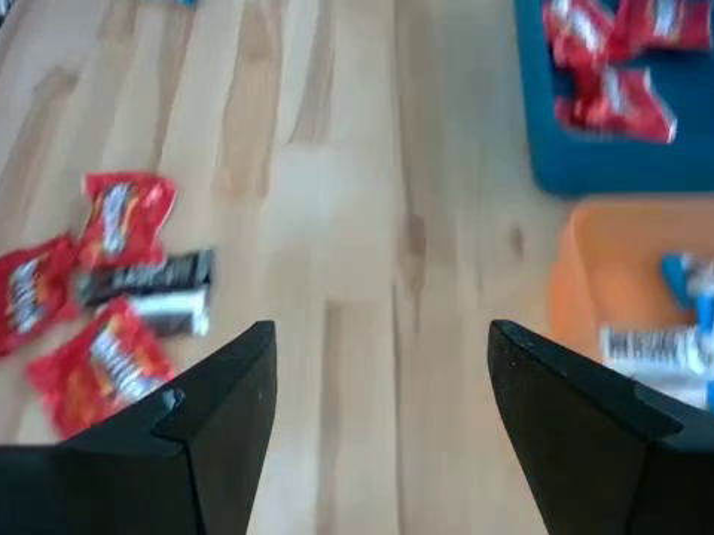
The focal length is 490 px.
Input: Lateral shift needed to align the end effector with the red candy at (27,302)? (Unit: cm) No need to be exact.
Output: 21 cm to the left
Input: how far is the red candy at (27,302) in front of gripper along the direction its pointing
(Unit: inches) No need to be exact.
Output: around 7 in
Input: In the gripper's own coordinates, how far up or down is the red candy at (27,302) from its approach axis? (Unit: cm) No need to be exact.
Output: 7 cm down
